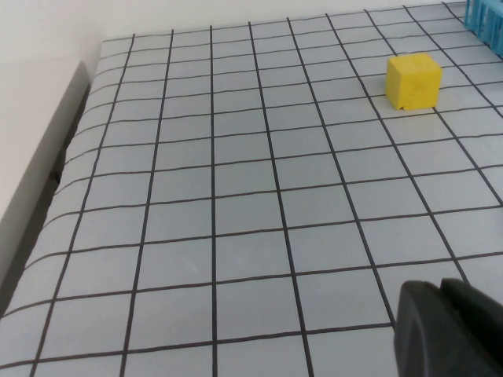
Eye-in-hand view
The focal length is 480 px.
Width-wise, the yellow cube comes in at 1.8 inches.
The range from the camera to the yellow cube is 16.0 inches.
